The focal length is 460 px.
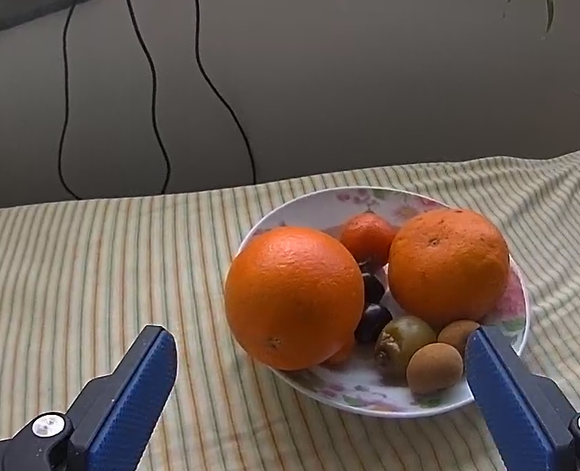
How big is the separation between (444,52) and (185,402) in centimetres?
48.2

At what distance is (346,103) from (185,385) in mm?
398

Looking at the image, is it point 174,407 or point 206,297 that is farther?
point 206,297

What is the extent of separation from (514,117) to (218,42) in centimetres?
42.6

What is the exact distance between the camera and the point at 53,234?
1.070ft

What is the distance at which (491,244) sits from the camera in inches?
9.27

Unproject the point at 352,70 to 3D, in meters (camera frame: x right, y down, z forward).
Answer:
(0.072, -0.191, 0.505)

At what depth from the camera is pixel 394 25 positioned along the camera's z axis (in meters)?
0.474

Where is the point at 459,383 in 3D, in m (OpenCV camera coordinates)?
(0.086, 0.078, 0.218)

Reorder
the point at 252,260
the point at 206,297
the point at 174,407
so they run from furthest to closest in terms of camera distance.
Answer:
the point at 206,297 → the point at 174,407 → the point at 252,260

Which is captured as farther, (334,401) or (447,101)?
(447,101)

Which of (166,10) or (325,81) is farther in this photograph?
(325,81)

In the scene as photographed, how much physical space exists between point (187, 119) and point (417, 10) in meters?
0.291

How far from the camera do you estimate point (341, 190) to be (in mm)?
327

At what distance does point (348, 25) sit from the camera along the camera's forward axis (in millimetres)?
466

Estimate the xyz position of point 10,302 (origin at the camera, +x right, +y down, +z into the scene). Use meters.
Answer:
(-0.195, 0.049, 0.277)

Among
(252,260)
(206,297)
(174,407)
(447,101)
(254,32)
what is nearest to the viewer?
(252,260)

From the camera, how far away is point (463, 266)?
23.1 cm

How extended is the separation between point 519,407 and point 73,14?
1.588ft

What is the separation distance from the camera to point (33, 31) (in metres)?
0.392

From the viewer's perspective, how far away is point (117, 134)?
0.480 m

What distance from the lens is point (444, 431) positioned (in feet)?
0.718

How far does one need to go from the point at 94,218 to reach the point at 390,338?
242 mm
